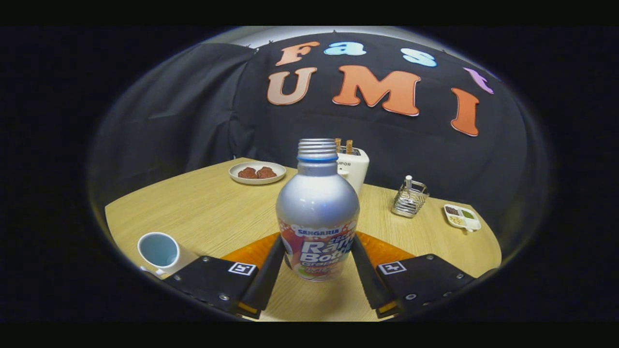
Is it the silver bottle at pixel (x=316, y=203) or the point at (x=290, y=135) that's farther from the camera? -> The point at (x=290, y=135).
Is it the orange coaster at pixel (x=249, y=252) or the point at (x=364, y=106) that's farther from the camera? -> The point at (x=364, y=106).
Is it the wooden table at pixel (x=208, y=208) or the point at (x=433, y=208) that's farther from the camera? -> The point at (x=433, y=208).
Is it the white toaster at pixel (x=353, y=166) or the point at (x=318, y=178) that's farther from the camera? -> The white toaster at pixel (x=353, y=166).
